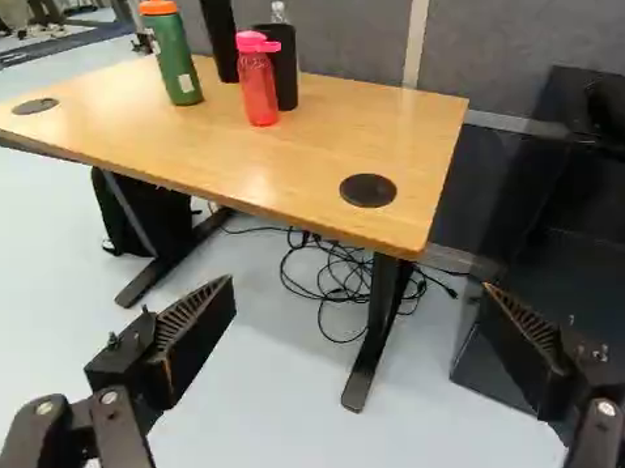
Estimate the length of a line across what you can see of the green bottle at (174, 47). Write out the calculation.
Physical size ≈ 6.9 cm
Opposite edges: (156, 54), (187, 43)
Size in pixels = √((187 - 156)² + (54 - 43)²) = 33 px
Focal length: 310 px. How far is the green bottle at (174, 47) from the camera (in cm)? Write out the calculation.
Distance = focal length × physical size / size in pixels = 310 × 6.9 / 33 = 64.8 cm
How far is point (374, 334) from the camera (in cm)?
92.5
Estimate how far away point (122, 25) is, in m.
4.656
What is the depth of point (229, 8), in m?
0.780
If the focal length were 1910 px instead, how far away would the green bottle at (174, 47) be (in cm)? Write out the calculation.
Distance = focal length × physical size / size in pixels = 1910 × 6.9 / 33 = 399.4 cm
